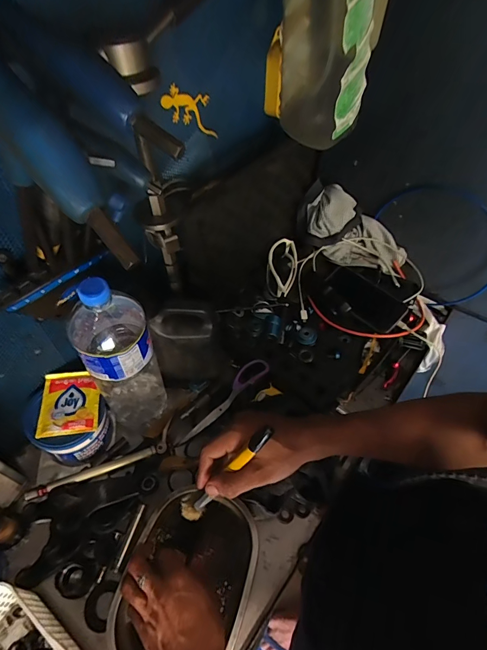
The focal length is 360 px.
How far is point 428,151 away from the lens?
0.62 metres

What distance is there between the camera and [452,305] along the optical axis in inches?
28.39

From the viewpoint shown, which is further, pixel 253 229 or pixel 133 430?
pixel 253 229

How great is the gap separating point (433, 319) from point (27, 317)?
69.0 cm

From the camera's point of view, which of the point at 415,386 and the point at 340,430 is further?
the point at 415,386

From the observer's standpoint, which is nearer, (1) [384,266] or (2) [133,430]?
(2) [133,430]

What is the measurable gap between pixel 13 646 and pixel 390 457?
0.50m

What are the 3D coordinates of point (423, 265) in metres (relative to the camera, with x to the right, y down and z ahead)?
(0.373, -0.123, 0.743)

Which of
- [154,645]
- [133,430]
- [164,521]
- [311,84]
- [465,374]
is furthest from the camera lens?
[465,374]

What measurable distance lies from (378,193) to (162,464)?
2.282 feet

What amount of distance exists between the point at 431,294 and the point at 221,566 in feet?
2.13

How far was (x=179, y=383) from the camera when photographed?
636 mm

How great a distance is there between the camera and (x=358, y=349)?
631 millimetres

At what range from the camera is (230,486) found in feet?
1.27

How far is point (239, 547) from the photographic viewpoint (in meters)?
0.50

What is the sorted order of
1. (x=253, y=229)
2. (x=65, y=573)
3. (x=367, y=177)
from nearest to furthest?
(x=65, y=573), (x=253, y=229), (x=367, y=177)

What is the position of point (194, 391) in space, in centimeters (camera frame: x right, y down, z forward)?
(-8.8, 11.9, 64.4)

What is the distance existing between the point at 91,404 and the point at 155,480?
0.14 m

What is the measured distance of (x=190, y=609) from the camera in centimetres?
38.3

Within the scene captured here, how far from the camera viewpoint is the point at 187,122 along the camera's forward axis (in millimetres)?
506

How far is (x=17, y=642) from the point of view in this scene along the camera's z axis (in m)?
0.42

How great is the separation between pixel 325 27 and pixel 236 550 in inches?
22.72

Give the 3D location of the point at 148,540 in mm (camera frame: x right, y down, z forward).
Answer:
(-127, 289, 483)
